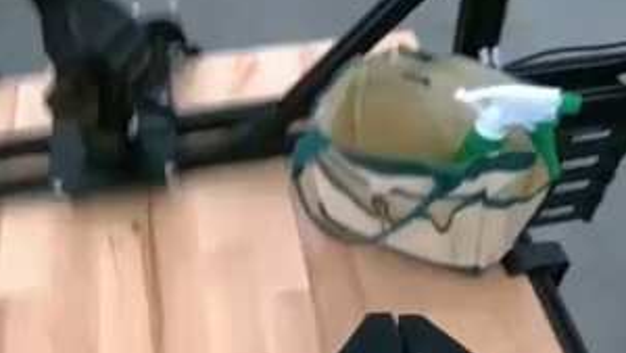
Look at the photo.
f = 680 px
- hey which is further back, the spot at pixel (136, 295) or the spot at pixel (36, 69)
= spot at pixel (36, 69)
- For this image, determine the depth of the spot at pixel (86, 24). (Unit: centimeters)
= 57.8
- Depth reading at the spot at pixel (612, 283) in centimeters?
= 158.4
- What's the front-to-back distance from the spot at pixel (42, 214) to the spot at pixel (572, 209), relative to the camera in centimeters?
= 19.5
